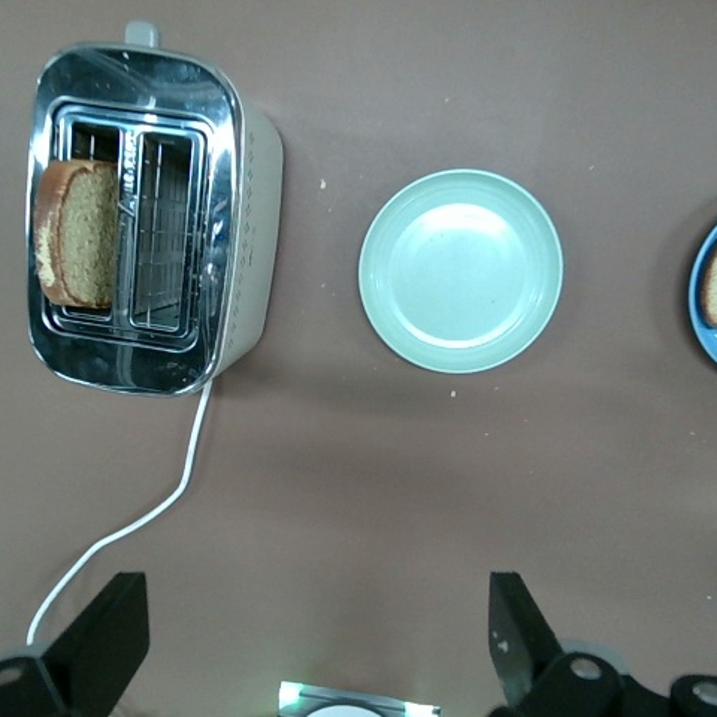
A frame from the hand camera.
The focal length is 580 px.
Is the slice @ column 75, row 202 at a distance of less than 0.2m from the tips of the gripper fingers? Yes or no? no
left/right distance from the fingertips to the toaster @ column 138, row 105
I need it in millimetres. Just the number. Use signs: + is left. +141
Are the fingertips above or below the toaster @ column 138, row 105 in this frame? below
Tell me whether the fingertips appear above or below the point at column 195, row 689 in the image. above
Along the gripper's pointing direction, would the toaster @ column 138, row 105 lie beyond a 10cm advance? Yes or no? yes
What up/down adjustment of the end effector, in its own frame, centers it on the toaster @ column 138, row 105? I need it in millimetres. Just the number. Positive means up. +220
